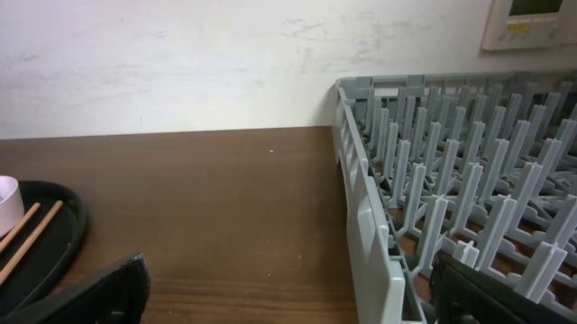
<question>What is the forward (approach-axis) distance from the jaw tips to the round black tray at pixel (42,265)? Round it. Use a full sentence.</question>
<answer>The gripper's remaining advance to be level with the round black tray at pixel (42,265) is 17 centimeters.</answer>
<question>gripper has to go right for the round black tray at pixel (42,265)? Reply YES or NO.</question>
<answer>NO</answer>
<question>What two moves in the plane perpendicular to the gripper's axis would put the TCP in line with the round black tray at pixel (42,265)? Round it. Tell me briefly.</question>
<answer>Go 27 centimeters to the left and 17 centimeters down.</answer>
